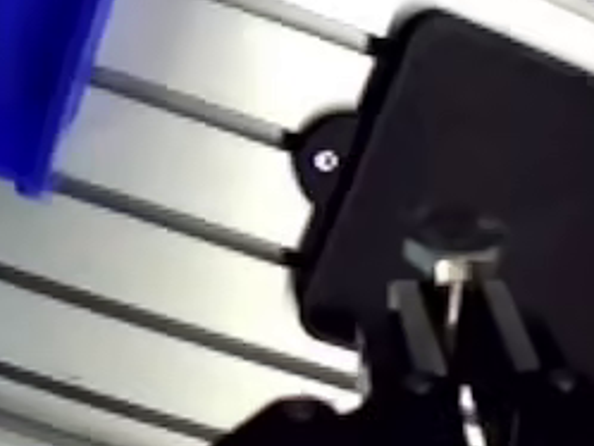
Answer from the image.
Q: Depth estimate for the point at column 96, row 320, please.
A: 40.9cm
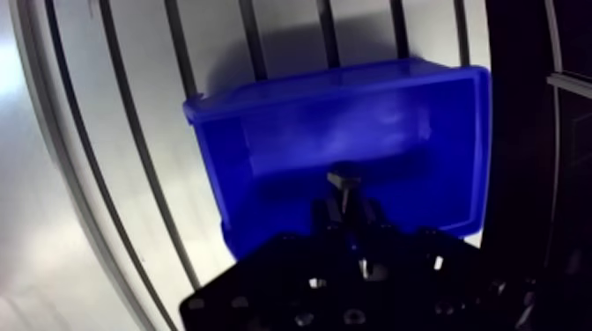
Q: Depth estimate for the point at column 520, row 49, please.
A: 106.6cm
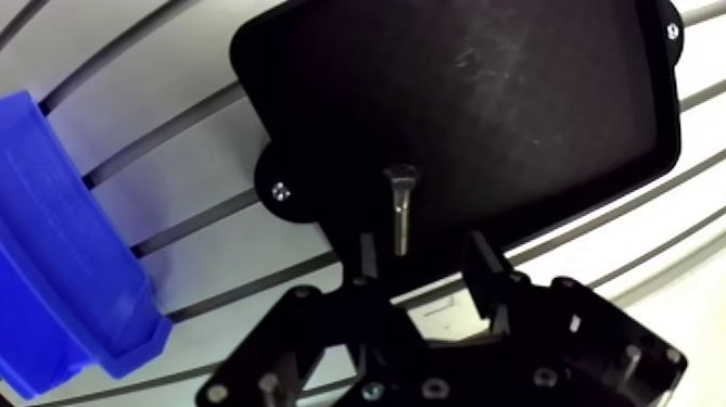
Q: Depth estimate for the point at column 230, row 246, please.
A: 21.7cm
